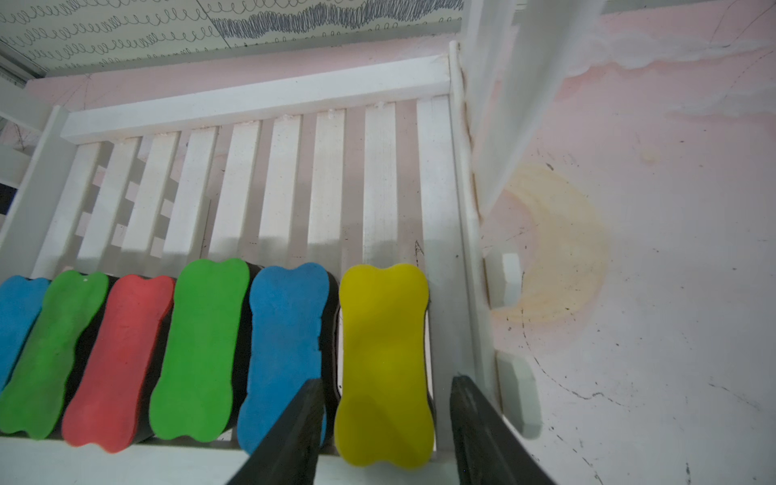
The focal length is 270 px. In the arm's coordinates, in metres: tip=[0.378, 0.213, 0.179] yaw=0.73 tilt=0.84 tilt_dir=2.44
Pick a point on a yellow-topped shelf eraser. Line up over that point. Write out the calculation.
Yellow-topped shelf eraser: pixel (383, 365)
Spot straight below the gripper: (389, 388)
Offset right in the image ≈ -0.003 m
Offset up in the image ≈ 0.008 m
Image right, in the arm's axes = (cos(yaw), sin(yaw)) = (cos(0.73), sin(0.73)) = (0.745, 0.667)
Image up, in the arm's axes = (-sin(yaw), cos(yaw)) = (-0.667, 0.745)
Move = offset right * image right + offset up * image up = -0.003 * (0.745, 0.667) + 0.008 * (-0.667, 0.745) = (-0.008, 0.004) m
Goal = tip + move = (0.378, 0.213) + (-0.008, 0.004) = (0.370, 0.217) m
Distance to move = sqrt((-0.008)^2 + 0.004^2) = 0.009 m
Lined up already (within 0.02 m)? 0.009 < 0.02, so yes
